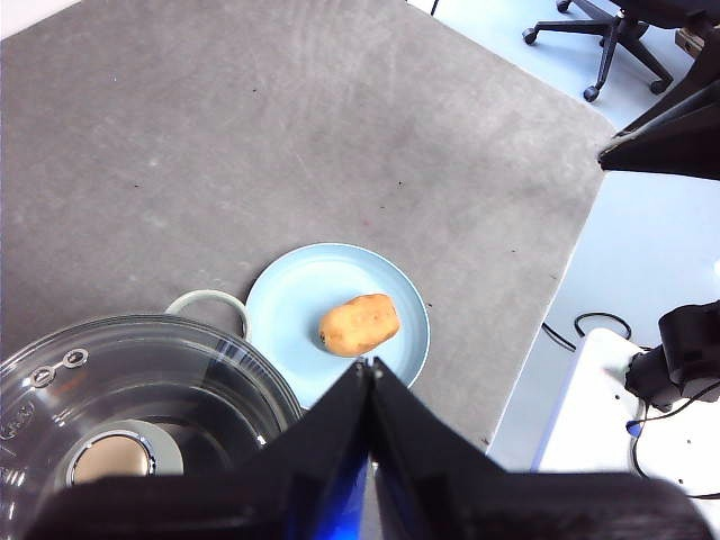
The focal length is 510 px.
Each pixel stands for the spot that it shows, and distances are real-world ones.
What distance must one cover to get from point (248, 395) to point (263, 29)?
2.031ft

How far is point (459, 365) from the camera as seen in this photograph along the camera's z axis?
0.58 metres

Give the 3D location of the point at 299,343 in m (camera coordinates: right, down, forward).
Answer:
(-0.073, 0.078, 0.545)

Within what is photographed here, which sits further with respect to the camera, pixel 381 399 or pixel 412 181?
pixel 412 181

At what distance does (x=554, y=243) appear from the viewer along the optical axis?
0.70 meters

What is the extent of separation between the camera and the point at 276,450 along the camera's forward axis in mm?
85

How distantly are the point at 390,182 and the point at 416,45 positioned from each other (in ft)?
1.00

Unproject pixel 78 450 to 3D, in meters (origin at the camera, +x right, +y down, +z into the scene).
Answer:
(-0.166, 0.103, 0.294)

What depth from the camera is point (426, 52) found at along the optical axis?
84.8 cm

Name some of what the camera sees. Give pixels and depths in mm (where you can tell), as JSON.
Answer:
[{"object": "lid", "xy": [169, 383], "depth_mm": 398}, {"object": "plate", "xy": [293, 297], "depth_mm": 571}, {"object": "office chair", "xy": [612, 41]}, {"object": "potato", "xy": [357, 325], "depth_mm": 526}]

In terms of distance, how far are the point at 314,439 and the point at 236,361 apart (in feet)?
1.05

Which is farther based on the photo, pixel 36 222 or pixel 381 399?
pixel 36 222

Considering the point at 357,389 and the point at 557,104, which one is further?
the point at 557,104

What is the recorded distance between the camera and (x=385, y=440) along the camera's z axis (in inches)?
3.76

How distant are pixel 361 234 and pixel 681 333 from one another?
1.241 feet

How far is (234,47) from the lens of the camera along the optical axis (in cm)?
75.9

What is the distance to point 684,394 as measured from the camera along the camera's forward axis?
56.5cm

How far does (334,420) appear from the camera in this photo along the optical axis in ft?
0.31
